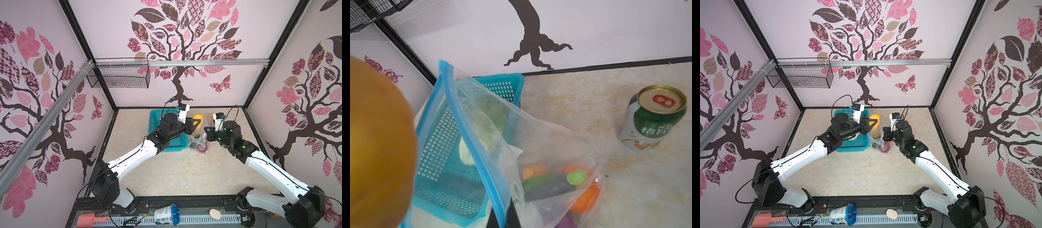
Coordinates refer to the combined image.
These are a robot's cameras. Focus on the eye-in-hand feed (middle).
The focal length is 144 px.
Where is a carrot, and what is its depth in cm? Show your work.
Location: (585, 197)
Opposite edges: (577, 212), (599, 187)
Span in the image = sqrt((599 - 577)^2 + (212 - 187)^2) = 33 px
Physical span: about 6.1 cm
Depth = focal length * physical span / span in the image = 144 * 6.1 / 33 = 26.6 cm
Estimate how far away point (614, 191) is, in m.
0.269
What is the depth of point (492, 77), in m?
0.436
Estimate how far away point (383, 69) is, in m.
0.626
